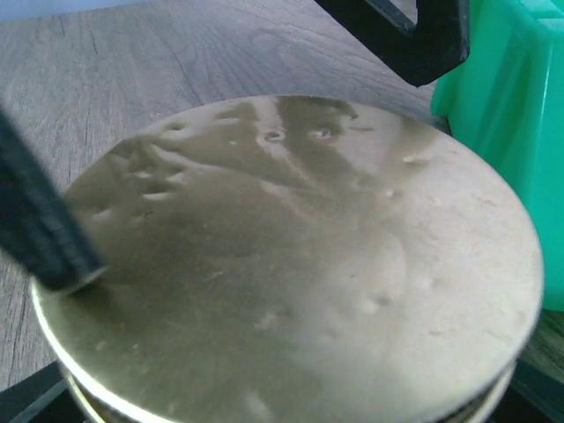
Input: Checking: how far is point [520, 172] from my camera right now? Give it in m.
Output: 0.089 meters.
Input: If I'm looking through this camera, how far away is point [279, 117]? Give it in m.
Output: 0.083 meters.
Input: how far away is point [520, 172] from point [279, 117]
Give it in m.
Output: 0.064 meters.
